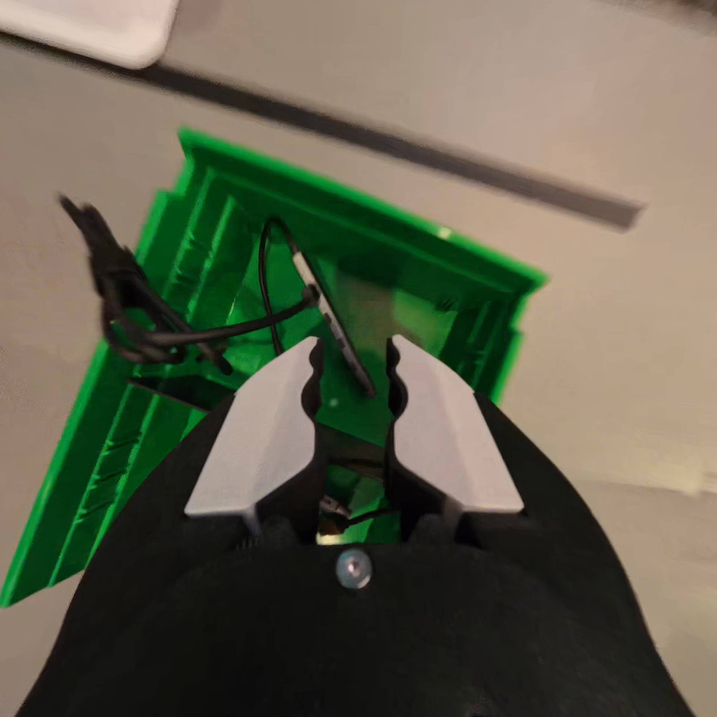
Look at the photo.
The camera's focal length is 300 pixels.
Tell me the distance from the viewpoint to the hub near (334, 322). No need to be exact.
0.22 m
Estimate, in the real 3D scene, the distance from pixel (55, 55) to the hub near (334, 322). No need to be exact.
0.34 m
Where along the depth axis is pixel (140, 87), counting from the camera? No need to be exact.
0.26 m
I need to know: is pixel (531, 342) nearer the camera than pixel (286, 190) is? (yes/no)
no
